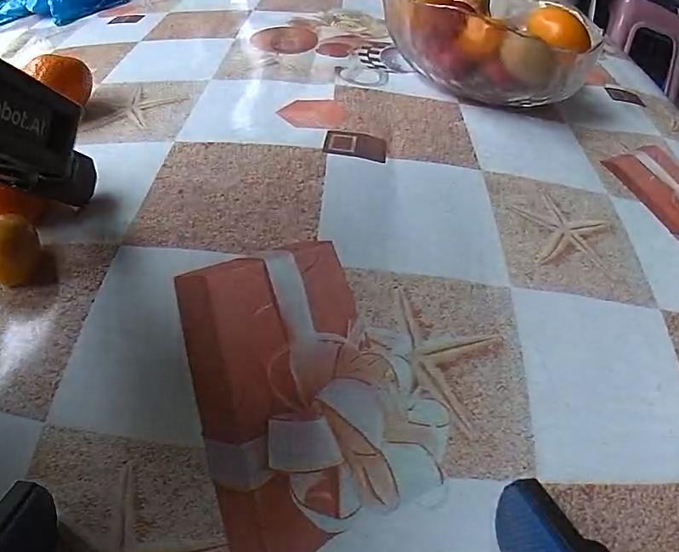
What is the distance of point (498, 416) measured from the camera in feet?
0.426

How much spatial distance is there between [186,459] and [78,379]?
3.9cm

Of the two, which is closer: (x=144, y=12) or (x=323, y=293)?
(x=323, y=293)

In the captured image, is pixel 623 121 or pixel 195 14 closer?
pixel 623 121

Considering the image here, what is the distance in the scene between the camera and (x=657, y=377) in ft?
0.470

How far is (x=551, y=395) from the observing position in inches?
5.34

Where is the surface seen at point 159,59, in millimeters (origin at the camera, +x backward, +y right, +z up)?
(-276, -101, 131)

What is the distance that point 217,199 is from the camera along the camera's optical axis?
181 millimetres

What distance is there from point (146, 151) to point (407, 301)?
4.93 inches

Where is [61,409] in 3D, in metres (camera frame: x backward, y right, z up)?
(-0.117, -0.071, -0.033)

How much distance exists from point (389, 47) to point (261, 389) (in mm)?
255

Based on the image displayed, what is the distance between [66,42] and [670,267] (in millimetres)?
379

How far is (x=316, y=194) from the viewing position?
18.8 cm

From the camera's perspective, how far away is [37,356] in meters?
0.128

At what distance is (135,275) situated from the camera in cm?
15.3

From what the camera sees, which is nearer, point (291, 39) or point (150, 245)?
point (150, 245)

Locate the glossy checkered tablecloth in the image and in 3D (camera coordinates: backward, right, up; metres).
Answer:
(6, 346), at (-0.129, -0.097, -0.018)

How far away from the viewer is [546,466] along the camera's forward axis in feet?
0.394
